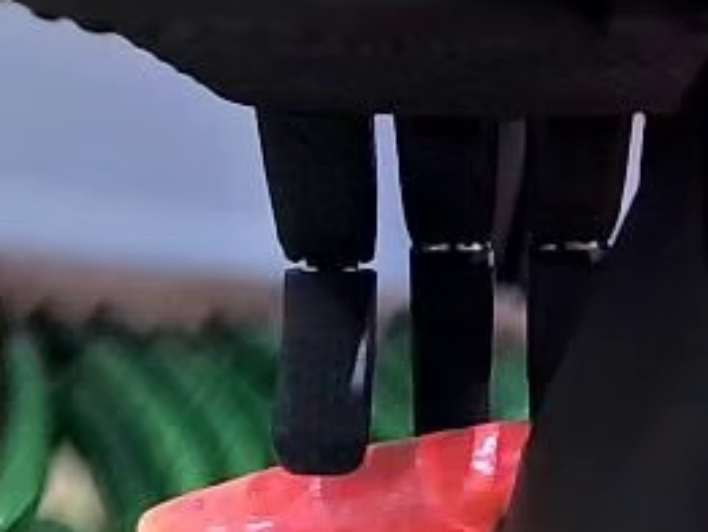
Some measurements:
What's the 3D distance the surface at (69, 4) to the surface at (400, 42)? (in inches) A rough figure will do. 1
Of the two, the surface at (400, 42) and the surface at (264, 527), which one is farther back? surface at (264, 527)
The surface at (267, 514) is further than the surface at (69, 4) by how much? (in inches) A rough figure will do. 4
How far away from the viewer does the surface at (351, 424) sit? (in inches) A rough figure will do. 6
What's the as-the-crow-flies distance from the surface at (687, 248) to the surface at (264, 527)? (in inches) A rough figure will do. 5
